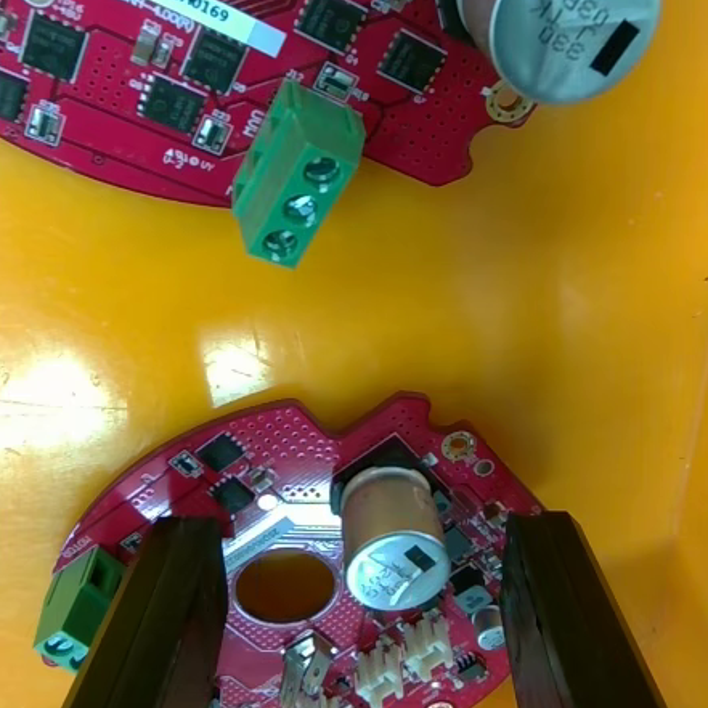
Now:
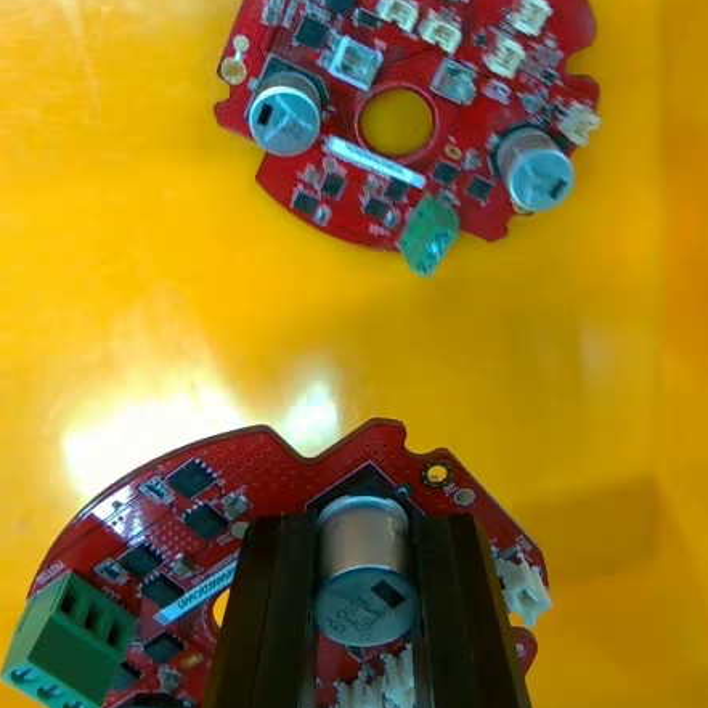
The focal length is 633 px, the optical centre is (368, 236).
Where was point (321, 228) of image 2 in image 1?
[50, 154]
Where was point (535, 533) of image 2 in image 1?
hidden
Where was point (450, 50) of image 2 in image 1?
out of view
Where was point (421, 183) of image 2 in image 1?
[274, 45]
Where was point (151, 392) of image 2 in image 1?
out of view
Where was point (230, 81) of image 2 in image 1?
out of view
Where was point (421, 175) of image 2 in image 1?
[273, 25]
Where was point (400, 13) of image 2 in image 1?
out of view
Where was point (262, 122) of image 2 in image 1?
out of view
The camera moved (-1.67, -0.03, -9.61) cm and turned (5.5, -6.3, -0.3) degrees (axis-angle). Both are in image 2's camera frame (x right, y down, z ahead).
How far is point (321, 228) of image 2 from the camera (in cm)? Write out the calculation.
Same point in image 1: (50, 154)
Lens distortion: small
With the camera's turn undone = (50, 154) rotated by (-5.5, 6.3, 0.3) degrees = (135, 216)
Disparity in x = 135 - 321 = -186 px
Pixels from centre = 135 - 368 = -233 px
Depth = (focal length * move right - pixels from centre * move ahead) / disparity = (633 * (-1.67) - (-233) * (-9.61)) / (-186) = (-1057.11 - 2239.13) / (-186) = -3296.24 / (-186) = 17.7 cm
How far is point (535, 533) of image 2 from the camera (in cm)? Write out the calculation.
Same point in image 1: hidden, so can't triangulate
Depth by eye ~ 23.1 cm
